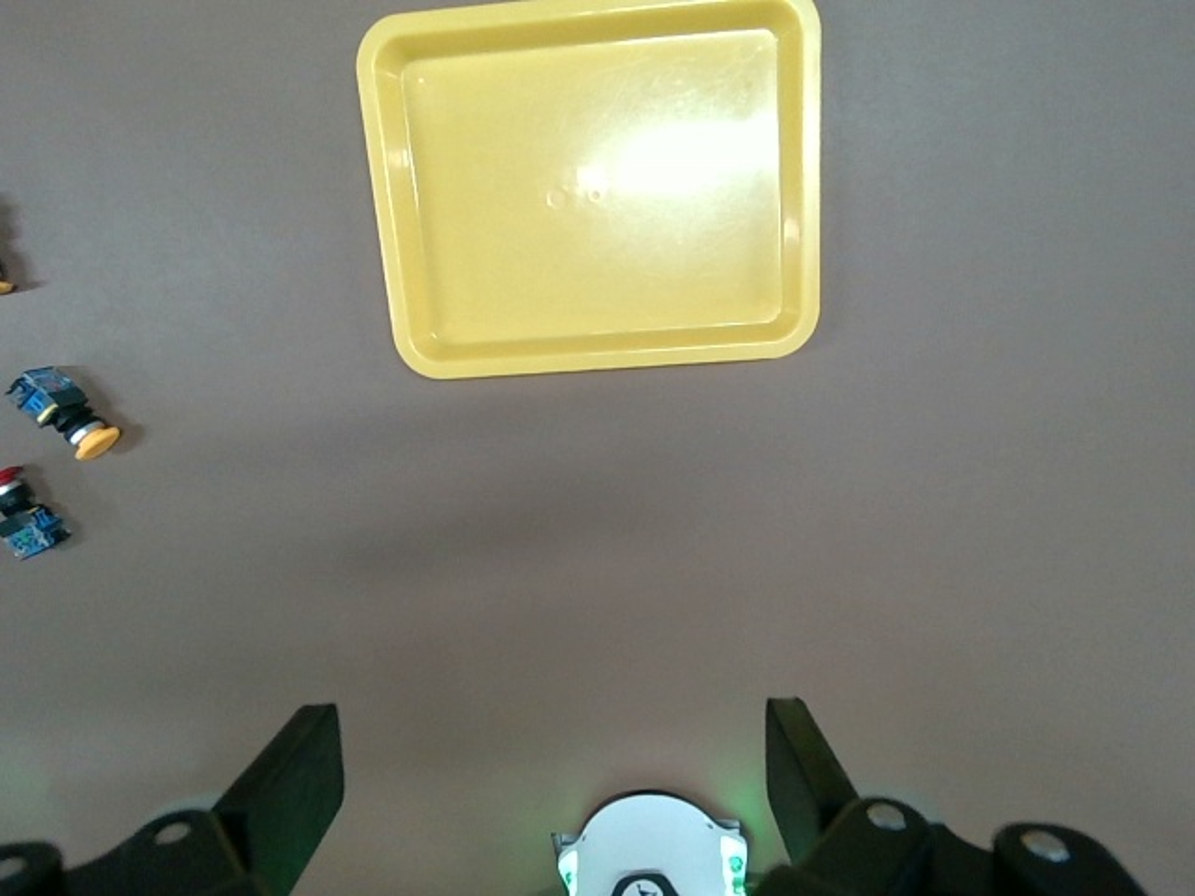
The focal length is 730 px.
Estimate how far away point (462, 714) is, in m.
0.689
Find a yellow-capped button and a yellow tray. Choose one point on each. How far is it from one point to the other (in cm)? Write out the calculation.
Yellow-capped button: pixel (66, 415), depth ≈ 60.1 cm
Yellow tray: pixel (598, 187), depth ≈ 55.6 cm
Difference in the image plane ≈ 48.0 cm
Depth difference = 60.1 − 55.6 = 4.5 cm
Distance = √(difference in the image plane² + depth difference²) = √(48.0² + 4.5²) = 48.2 cm
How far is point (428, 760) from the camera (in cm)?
70.6
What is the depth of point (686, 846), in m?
0.669
